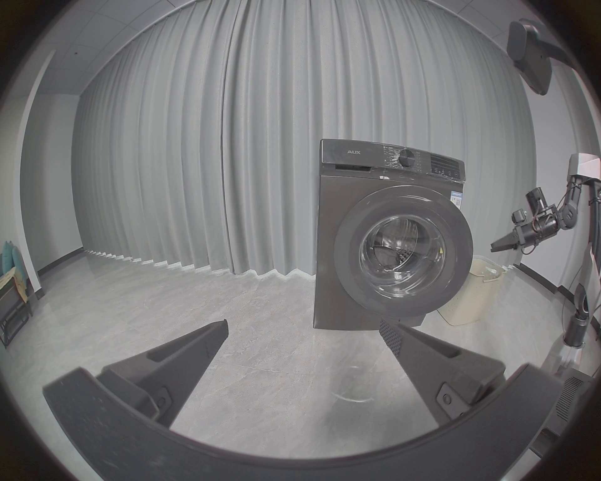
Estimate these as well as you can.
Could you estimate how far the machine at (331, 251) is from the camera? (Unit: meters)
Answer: 0.607 m
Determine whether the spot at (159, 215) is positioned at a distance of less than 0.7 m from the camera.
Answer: nope
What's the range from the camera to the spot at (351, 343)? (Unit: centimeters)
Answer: 67.7 cm
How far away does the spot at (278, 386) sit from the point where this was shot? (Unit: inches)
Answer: 19.3 in
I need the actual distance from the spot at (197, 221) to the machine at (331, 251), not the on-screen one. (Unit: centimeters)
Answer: 112.0 cm
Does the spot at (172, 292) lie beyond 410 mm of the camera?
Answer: yep
